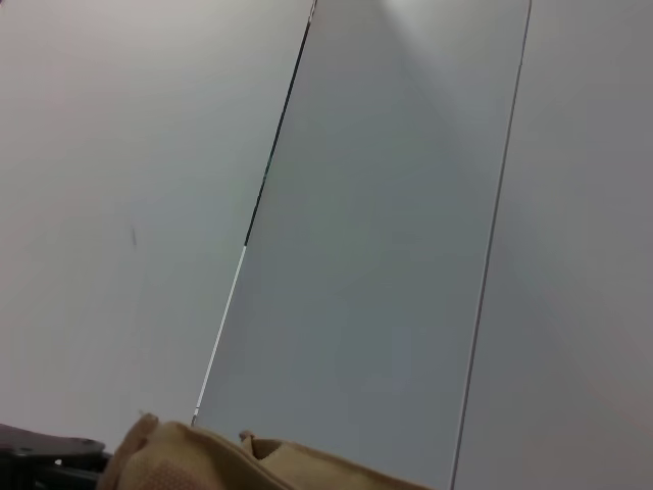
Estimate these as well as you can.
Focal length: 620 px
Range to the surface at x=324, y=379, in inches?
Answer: 28.2 inches
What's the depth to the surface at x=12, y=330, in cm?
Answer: 71.2 centimetres
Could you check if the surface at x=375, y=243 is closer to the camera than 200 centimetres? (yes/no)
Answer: yes
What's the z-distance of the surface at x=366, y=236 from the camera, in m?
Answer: 0.756 metres
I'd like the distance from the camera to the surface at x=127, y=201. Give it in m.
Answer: 0.788 metres
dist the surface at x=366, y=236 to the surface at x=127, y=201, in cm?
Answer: 30.8 centimetres
